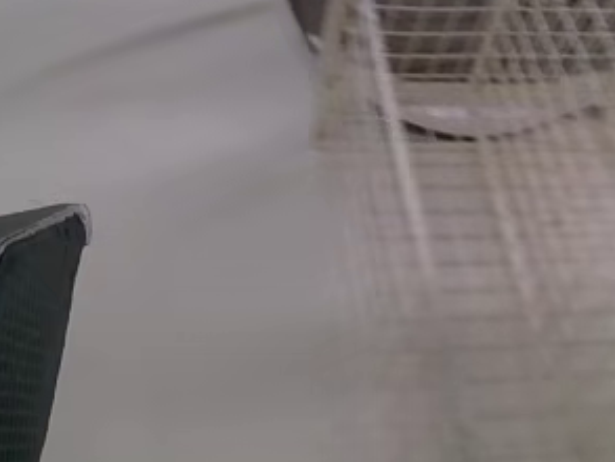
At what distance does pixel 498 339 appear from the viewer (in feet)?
0.95

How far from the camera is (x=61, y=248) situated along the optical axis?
9.4cm

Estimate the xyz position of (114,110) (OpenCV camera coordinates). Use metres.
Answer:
(-0.081, -0.050, 0.342)

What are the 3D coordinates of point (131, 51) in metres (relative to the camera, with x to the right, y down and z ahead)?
(-0.079, -0.080, 0.364)

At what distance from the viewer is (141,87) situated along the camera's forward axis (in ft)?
1.15

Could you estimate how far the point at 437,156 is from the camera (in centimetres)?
34.0

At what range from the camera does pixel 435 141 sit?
13.59 inches

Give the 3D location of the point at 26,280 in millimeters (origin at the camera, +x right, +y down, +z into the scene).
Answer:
(-28, 5, 81)

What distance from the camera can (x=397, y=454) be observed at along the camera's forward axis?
0.871 feet

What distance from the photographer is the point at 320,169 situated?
33.1 centimetres

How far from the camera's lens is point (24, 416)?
0.08m

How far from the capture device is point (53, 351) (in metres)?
0.09
